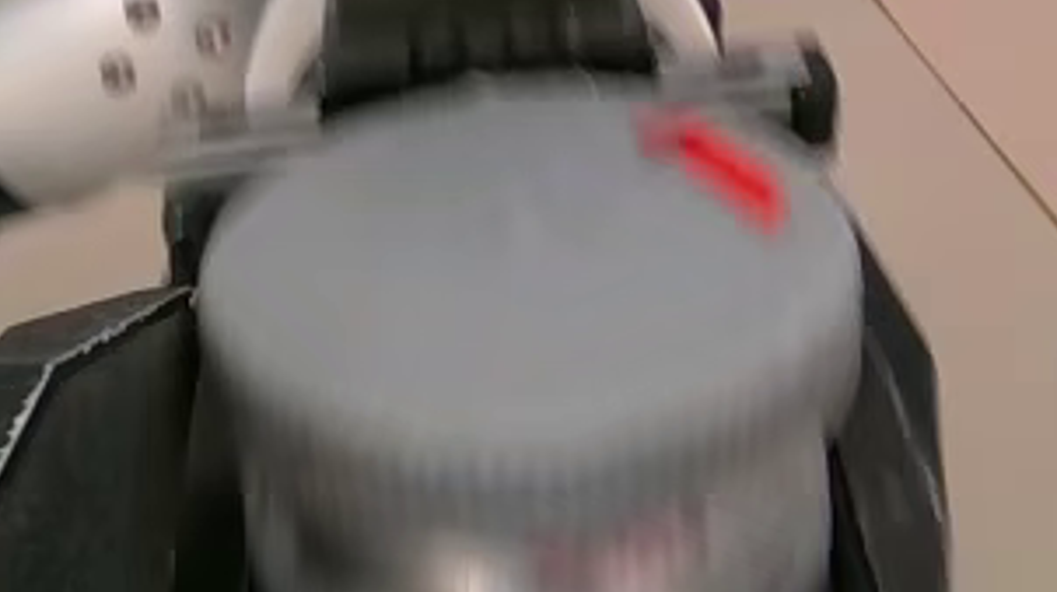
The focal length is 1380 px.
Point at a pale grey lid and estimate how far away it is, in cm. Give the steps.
Position in the image: (516, 310)
Edge pixels: (205, 332), (858, 286)
Span in the image = sqrt((858 - 205)^2 + (332 - 286)^2) = 655 px
Actual span: about 4.5 cm
Distance = focal length * actual span / span in the image = 1380 * 4.5 / 655 = 9.5 cm
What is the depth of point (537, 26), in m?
0.15
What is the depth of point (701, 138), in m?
0.11
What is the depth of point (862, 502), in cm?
10.4
